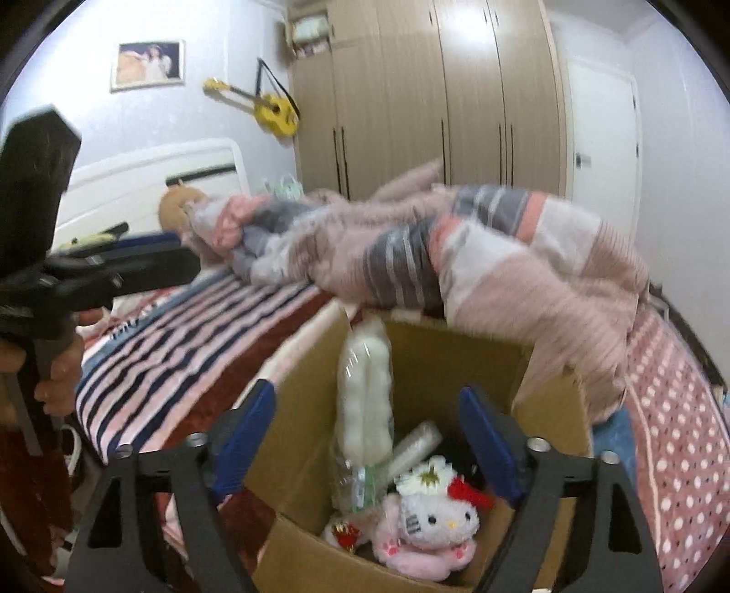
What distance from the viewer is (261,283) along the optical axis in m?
0.78

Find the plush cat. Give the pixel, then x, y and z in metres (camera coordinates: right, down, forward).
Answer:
(437,515), at (0.047, 0.130, 0.140)

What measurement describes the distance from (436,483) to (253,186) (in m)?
2.11

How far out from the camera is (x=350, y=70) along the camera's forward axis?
1.59 m

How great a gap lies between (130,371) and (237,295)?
377mm

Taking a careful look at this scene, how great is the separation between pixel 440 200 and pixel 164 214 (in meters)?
1.24

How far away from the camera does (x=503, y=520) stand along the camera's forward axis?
0.424ft

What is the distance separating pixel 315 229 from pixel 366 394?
0.66 m

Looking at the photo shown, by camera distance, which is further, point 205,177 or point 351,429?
point 205,177

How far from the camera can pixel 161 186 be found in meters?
1.03

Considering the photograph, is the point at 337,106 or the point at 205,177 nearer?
the point at 205,177

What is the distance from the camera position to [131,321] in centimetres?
63.3

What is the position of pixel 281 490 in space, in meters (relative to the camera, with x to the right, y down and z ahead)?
(-0.055, 0.119, 0.153)

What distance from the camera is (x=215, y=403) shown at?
14.90 inches

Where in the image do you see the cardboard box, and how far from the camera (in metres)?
[292,438], 0.166 metres

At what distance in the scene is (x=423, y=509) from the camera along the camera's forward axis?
0.14 metres

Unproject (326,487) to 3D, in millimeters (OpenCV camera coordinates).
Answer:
(-32, 149, 203)

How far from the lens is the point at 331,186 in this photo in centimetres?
218.1

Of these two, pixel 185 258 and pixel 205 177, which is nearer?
pixel 185 258
